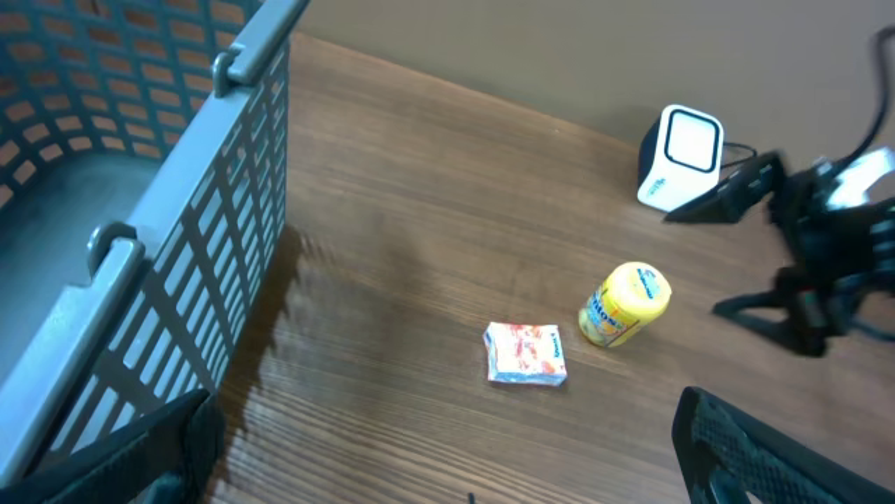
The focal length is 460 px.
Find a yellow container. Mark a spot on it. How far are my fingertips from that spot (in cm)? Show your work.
Where the fingertips would meet: pixel (443, 413), depth ≈ 9.5 cm
Yellow container: pixel (629, 301), depth ≈ 41.4 cm
Forward = object depth - fingertip depth = 41.4 - 9.5 = 31.9 cm
Right of the fingertips ≈ 16.7 cm
Down from the fingertips ≈ 1.1 cm
Total distance = √(forward² + right² + down²) = √(31.9² + 16.7² + 1.1²) = 36.0 cm
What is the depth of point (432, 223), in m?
0.53
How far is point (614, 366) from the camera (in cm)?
47.1
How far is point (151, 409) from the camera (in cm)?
22.3
